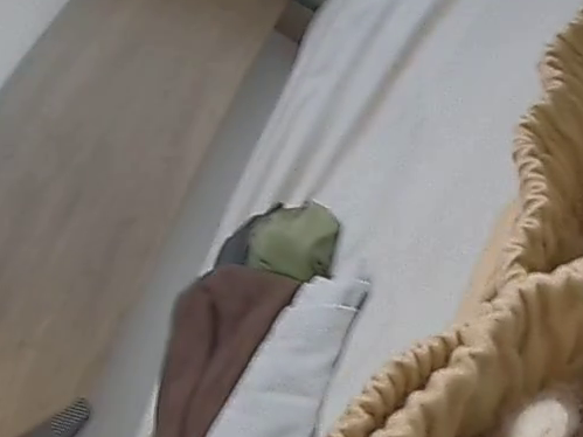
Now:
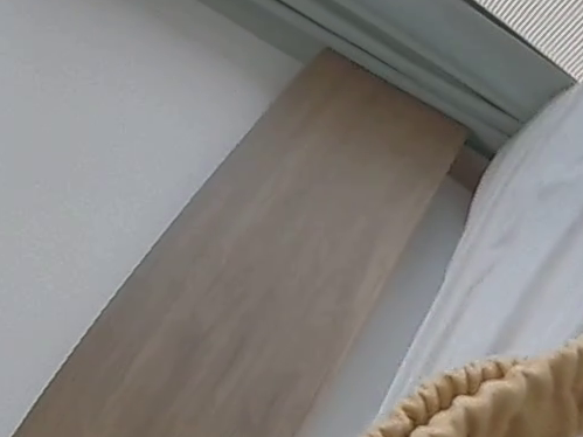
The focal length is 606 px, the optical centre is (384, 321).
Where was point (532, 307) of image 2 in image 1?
[331, 119]
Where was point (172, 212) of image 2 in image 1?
[2, 80]
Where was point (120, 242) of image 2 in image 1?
out of view
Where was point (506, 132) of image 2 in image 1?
out of view
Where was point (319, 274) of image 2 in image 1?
[150, 124]
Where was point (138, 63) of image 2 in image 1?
out of view
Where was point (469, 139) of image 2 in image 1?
out of view
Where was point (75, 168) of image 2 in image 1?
out of view
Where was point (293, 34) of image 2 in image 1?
out of view
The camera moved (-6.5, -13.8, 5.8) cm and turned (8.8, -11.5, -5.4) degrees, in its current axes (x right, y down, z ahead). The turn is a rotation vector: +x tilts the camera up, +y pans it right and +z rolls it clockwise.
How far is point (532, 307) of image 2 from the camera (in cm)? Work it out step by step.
Same point in image 1: (331, 119)
Lens distortion: too large to triangulate
Estimated depth ≈ 72.4 cm
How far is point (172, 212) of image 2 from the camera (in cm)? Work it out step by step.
Same point in image 1: (2, 80)
Lens distortion: too large to triangulate
Estimated depth ≈ 111.0 cm
